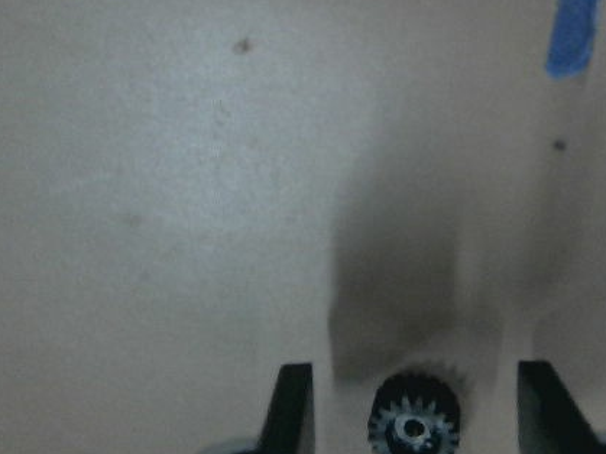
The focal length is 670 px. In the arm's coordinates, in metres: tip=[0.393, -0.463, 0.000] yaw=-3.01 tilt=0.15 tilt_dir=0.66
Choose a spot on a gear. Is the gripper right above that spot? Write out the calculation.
Gear: at (414, 424)
Going straight down, the gripper lands at: (414, 399)
Error right in the picture ~ 0.000 m
Error up in the picture ~ -0.008 m
Picture right, in the arm's axes = (cos(yaw), sin(yaw)) = (cos(-3.01), sin(-3.01)) = (-0.991, -0.131)
Picture up, in the arm's axes = (-sin(yaw), cos(yaw)) = (0.131, -0.991)
Move = error right * picture right + error up * picture up = 0.000 * (-0.991, -0.131) + (-0.008) * (0.131, -0.991) = (-0.001, 0.008) m
Target = tip + move = (0.393, -0.463) + (-0.001, 0.008) = (0.392, -0.455) m
Distance to move = sqrt((-0.001)**2 + 0.008**2) = 0.008 m
Lined up (within 0.02 m)? 0.008 < 0.02, so yes
